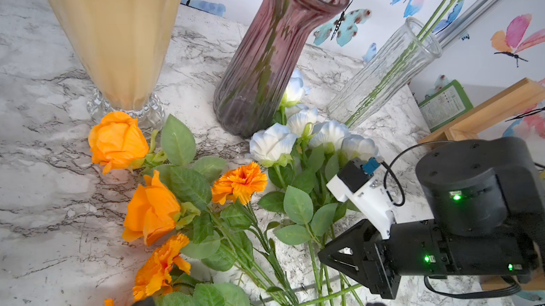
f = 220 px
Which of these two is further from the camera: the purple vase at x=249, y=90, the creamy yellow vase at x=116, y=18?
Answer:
purple vase
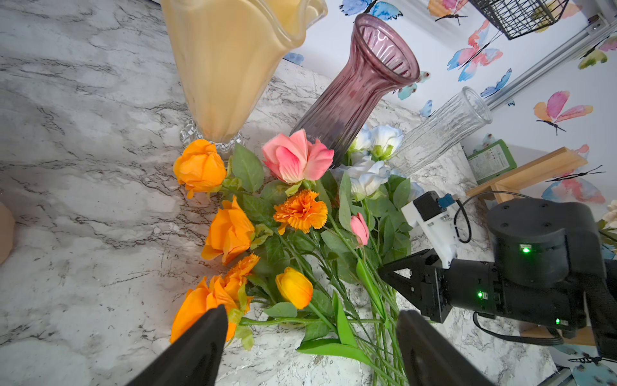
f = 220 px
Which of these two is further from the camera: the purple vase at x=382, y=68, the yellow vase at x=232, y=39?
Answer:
purple vase
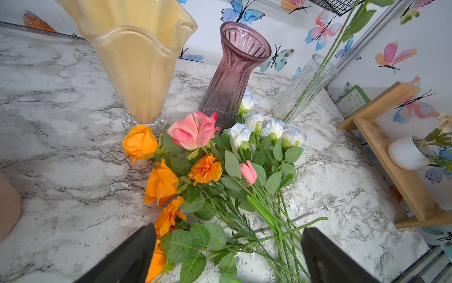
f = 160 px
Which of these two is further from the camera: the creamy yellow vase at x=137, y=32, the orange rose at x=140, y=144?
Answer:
orange rose
